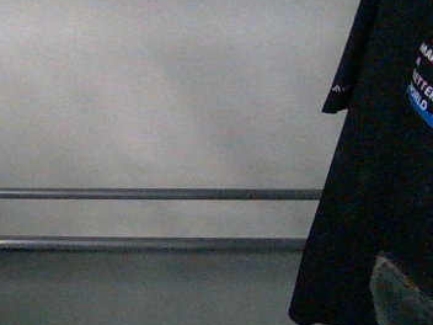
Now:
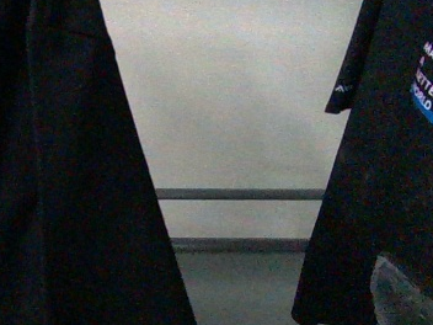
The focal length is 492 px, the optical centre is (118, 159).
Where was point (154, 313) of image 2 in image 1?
moved
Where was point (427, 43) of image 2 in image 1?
[423, 44]
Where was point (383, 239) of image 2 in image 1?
[381, 240]
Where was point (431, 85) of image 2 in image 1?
[427, 85]
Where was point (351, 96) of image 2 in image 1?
[348, 96]
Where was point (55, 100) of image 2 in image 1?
moved
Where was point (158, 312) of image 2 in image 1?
moved
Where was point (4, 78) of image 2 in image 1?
moved
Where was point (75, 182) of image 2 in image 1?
moved
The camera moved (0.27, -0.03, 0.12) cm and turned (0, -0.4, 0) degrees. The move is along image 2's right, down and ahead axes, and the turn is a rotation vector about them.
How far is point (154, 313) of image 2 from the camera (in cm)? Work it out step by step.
Match in image 1: it moved, so can't triangulate
Estimated depth ≈ 28.1 cm
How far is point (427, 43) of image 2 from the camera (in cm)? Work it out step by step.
Match in image 1: (423, 44)
Lens distortion: small
Without the rotation = (423, 44) rotated by (0, 0.4, 0) degrees = (428, 43)
Disparity in x = 428 - 427 = 1 px, too small to triangulate
Estimated depth ≈ 61.8 cm
